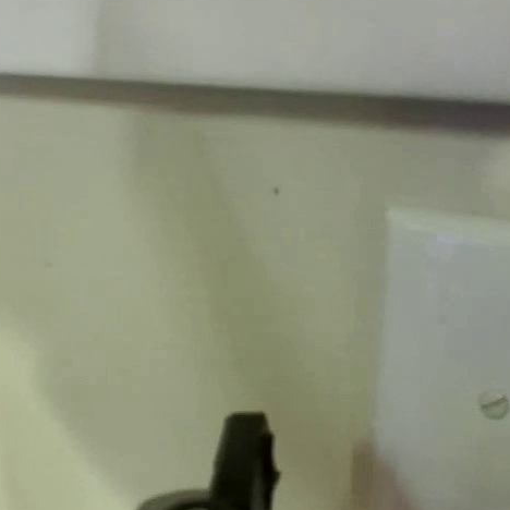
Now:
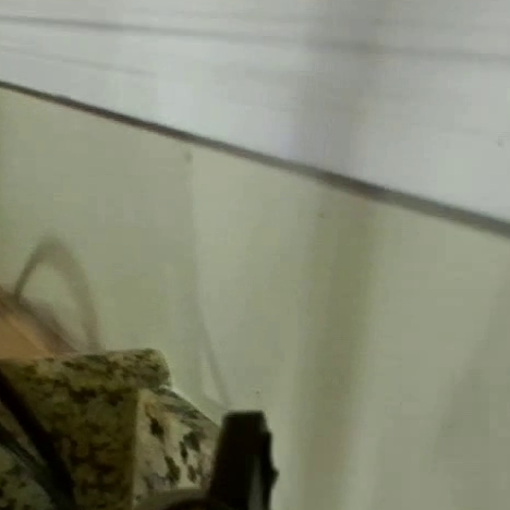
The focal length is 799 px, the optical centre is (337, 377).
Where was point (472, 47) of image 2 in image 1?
out of view
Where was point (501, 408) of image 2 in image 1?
[80, 282]
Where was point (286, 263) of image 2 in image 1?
out of view
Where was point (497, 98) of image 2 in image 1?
out of view
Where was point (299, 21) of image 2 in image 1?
out of view
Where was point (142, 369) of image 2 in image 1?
out of view
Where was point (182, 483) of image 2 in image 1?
out of view
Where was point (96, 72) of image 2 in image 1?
out of view
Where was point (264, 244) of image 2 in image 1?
out of view
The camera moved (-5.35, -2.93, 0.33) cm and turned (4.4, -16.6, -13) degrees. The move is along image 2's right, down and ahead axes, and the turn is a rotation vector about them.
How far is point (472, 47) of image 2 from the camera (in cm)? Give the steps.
Same point in image 1: out of view, so can't triangulate
Depth ≈ 24.5 cm
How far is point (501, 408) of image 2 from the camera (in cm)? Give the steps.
Same point in image 1: (80, 282)
Lens distortion: small
Corrected for the turn = (80, 282) rotated by (-4.4, 16.6, 13) degrees = (338, 320)
Shift in x = 338 − 501 = -163 px
Pixels from centre = 338 − 337 = 1 px
Depth = (focal length × move right − pixels from centre × move ahead) ÷ shift = (799 × (-5.35) − 1 × 0.33) ÷ (-163) = (-4274.65 − 0.33) ÷ (-163) = -4274.98 ÷ (-163) = 26.2 cm
